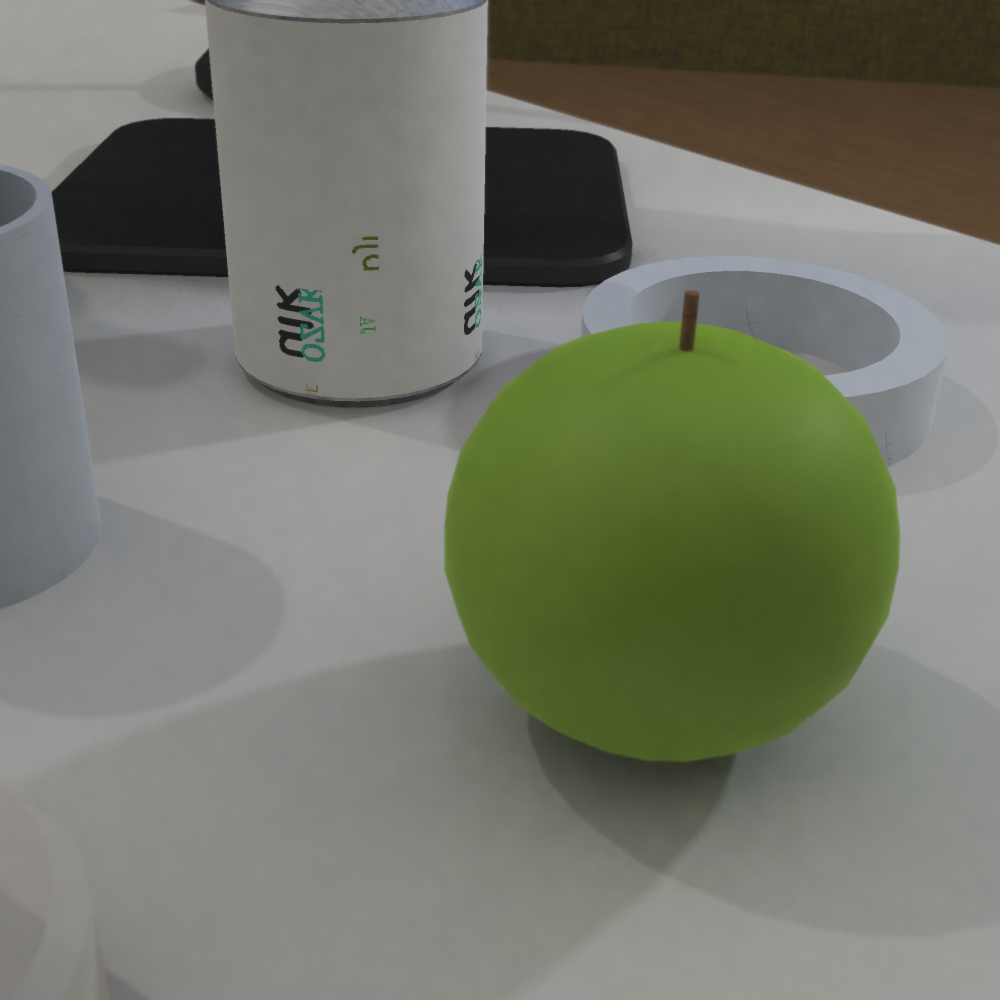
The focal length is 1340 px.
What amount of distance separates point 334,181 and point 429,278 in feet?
0.12

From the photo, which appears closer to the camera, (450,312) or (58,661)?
(58,661)

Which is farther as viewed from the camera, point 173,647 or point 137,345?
point 137,345

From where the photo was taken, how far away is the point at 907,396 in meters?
0.35

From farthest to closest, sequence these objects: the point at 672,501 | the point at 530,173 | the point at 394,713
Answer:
1. the point at 530,173
2. the point at 394,713
3. the point at 672,501

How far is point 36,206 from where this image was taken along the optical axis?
10.79 inches

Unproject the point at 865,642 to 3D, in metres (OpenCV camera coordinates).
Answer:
(0.062, 0.024, 0.228)

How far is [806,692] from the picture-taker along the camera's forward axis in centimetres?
22.4

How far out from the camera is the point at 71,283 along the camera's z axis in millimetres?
454

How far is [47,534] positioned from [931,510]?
0.695 ft

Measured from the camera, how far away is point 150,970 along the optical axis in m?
0.21

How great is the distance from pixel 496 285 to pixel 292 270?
11.9cm

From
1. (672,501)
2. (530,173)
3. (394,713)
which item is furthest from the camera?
(530,173)

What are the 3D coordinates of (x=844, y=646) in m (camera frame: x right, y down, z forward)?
(0.057, 0.024, 0.222)

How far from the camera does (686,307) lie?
0.23m

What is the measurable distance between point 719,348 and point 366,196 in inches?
5.66

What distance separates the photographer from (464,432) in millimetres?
367

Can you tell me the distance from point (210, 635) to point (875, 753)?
138 millimetres

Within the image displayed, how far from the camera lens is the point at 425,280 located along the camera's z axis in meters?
0.36

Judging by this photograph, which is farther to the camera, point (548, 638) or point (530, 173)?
point (530, 173)

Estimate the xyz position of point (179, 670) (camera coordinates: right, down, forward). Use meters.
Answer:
(-0.066, 0.035, 0.274)

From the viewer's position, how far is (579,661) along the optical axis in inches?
8.57

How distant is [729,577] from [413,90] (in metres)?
0.18
